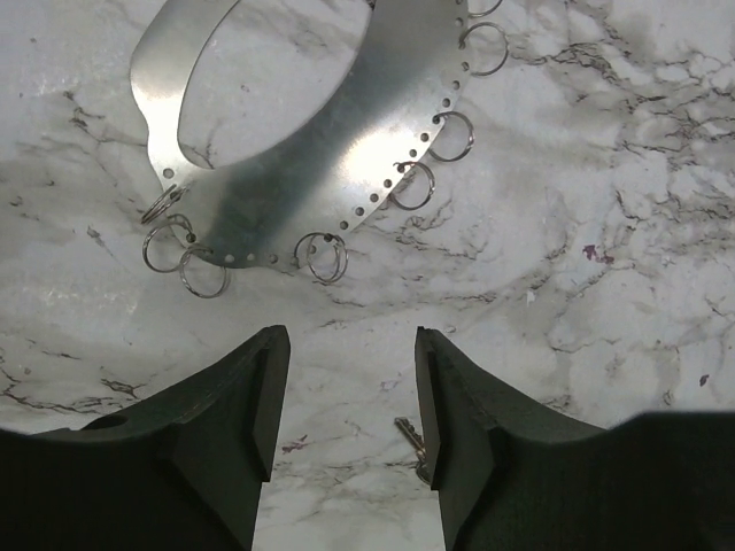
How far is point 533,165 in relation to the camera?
23.9 cm

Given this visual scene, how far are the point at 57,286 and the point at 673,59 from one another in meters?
0.332

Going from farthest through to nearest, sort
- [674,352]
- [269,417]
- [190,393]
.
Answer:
1. [674,352]
2. [269,417]
3. [190,393]

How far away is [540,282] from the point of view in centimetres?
25.7

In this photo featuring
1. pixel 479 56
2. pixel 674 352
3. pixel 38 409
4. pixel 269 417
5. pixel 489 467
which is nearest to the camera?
pixel 489 467

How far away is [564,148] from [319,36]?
14.0cm

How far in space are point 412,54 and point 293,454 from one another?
205 millimetres

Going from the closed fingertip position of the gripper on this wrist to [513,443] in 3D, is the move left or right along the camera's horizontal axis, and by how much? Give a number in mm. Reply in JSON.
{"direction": "right", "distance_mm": 25}

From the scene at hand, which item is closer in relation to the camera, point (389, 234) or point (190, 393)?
point (190, 393)

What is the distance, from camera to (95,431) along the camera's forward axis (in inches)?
2.64

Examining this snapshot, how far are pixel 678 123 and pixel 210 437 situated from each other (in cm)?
30.1

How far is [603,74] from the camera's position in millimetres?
239

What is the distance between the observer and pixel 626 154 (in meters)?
0.255

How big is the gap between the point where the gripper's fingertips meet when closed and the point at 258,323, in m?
0.079

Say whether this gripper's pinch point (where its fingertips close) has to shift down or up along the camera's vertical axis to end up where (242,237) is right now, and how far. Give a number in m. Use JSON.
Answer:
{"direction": "up", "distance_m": 0.039}

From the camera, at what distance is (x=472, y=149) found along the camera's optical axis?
0.741 ft

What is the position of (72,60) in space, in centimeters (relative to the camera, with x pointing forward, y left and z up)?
(16.9, 11.3, 8.4)

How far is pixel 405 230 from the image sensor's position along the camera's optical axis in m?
0.225

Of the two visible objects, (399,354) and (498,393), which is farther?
(399,354)

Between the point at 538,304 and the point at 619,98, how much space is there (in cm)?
12.2

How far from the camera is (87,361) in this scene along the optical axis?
0.636 feet

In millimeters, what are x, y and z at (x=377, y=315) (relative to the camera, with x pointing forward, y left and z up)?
(230, -3, -17)

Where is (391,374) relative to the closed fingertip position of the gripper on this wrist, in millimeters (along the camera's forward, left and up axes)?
(91, -17, -31)

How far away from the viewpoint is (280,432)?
229 mm

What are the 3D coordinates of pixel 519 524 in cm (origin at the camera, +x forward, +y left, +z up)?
(6.0, -2.0, -3.3)

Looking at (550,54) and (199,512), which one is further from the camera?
(550,54)

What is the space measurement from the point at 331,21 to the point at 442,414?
0.171 meters
